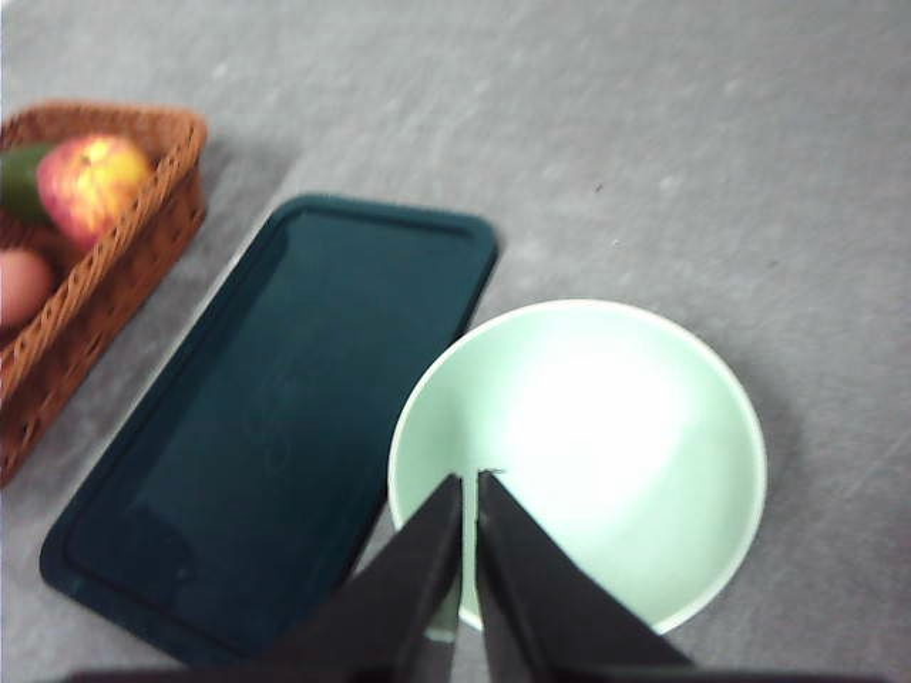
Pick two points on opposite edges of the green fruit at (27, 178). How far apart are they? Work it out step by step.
Physical size ≈ 5.5 cm
Opposite edges: (27, 145), (27, 221)
Apparent size = 221 - 145 = 76 px
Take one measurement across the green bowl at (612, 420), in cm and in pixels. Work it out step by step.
Physical size ≈ 14.0 cm
Opposite edges: (391, 459), (765, 470)
Apparent size = sqrt((765 - 391)^2 + (470 - 459)^2) = 374 px
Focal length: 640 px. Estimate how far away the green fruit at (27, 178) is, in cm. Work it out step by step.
Depth = focal length * physical size / apparent size = 640 * 5.5 / 76 = 46.3 cm
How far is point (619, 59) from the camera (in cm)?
44.0
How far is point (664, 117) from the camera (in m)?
0.399
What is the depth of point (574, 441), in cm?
30.2
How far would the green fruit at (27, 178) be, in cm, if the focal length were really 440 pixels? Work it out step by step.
Depth = focal length * physical size / apparent size = 440 * 5.5 / 76 = 31.8 cm
